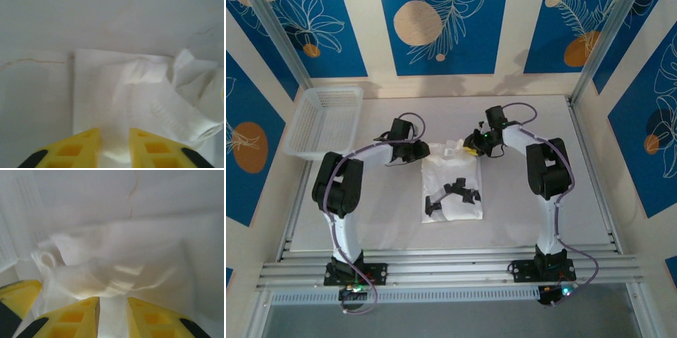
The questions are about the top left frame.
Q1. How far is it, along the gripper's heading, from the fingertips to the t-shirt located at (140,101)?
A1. Approx. 0.028 m

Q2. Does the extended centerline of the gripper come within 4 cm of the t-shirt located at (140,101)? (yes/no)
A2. Yes

